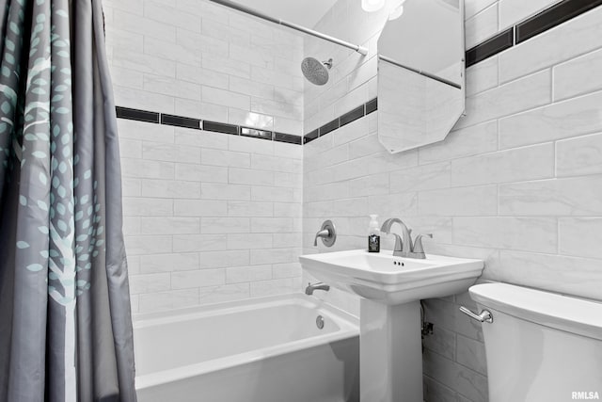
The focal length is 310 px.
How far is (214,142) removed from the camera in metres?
2.09

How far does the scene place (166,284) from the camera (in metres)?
1.93

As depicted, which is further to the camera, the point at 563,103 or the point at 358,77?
the point at 358,77

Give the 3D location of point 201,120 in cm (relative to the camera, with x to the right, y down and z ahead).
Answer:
(-67, -54, 206)

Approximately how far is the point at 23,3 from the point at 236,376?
4.45ft

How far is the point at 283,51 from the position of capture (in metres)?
2.38

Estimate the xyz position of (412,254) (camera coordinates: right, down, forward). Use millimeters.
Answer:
(478, 230, 1315)

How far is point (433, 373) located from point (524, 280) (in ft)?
2.01

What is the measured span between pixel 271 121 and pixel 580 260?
1.92 meters

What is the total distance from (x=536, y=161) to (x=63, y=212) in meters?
1.33

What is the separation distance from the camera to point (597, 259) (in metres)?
0.85

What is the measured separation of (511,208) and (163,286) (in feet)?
6.16

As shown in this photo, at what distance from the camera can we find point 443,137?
1.27m

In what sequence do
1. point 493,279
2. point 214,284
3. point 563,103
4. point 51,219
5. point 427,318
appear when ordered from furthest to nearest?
1. point 214,284
2. point 427,318
3. point 493,279
4. point 563,103
5. point 51,219

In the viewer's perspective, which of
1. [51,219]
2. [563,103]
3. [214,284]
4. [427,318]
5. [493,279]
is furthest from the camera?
[214,284]

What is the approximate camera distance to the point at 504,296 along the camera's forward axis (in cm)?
86

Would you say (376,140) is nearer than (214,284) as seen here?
Yes

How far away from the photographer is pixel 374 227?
5.08 ft

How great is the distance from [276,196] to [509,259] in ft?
5.11

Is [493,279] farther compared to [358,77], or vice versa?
[358,77]

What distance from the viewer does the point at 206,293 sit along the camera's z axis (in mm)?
2037

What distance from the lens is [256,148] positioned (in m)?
2.24

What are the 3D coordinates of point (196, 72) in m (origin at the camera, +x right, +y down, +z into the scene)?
(-0.70, -0.86, 2.05)
